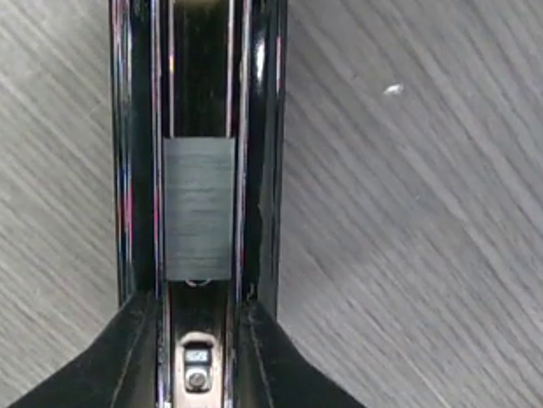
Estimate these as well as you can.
(1) Planning a pinch grasp: is the short staple strip narrower than the 0.9 in finger gap?
Solution: Yes.
(2) Work out how far the black stapler is from the camera's viewpoint. Measure in inches. Just the number.
Solution: 4.7
